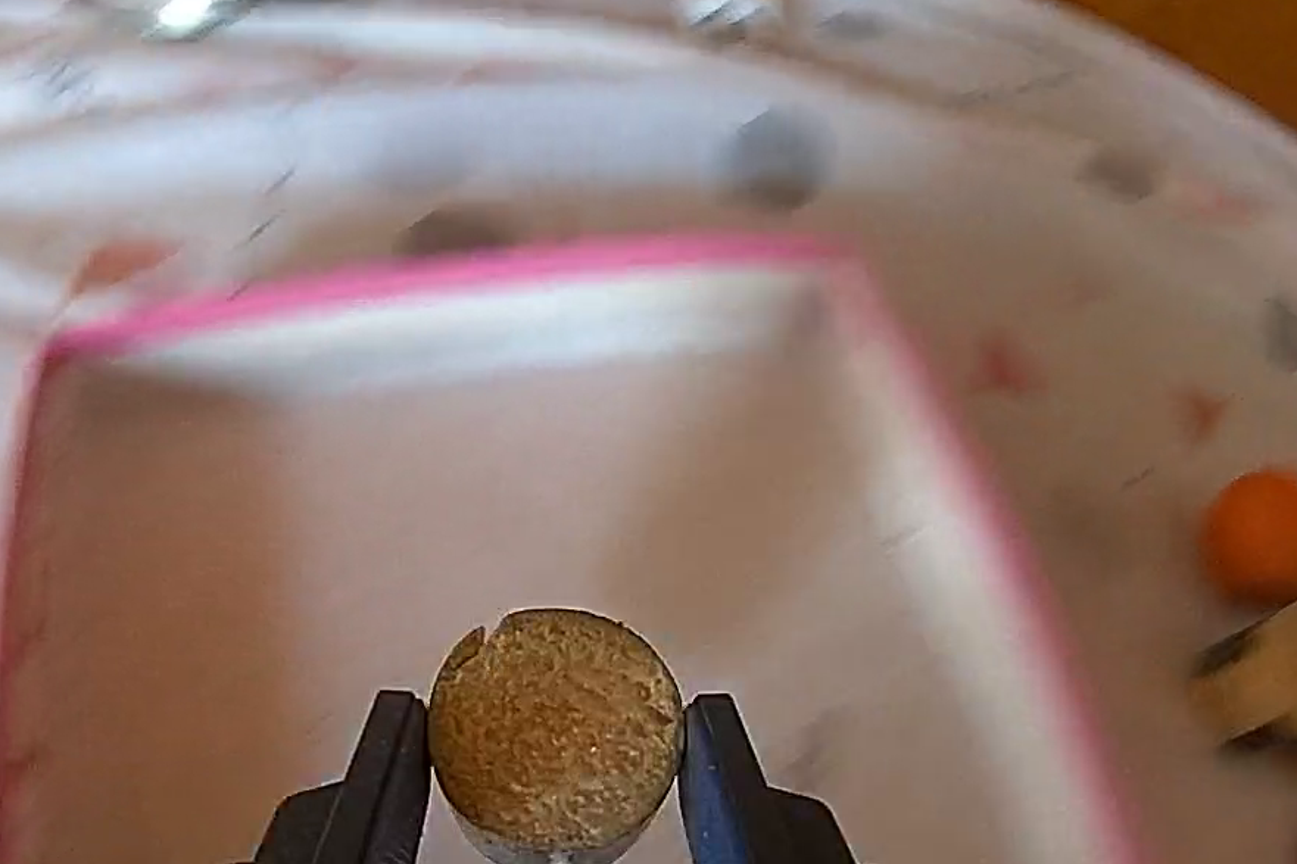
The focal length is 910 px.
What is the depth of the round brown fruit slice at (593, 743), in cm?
10.8
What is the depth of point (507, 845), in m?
0.098
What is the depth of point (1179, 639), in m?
0.191
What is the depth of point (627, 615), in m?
0.179
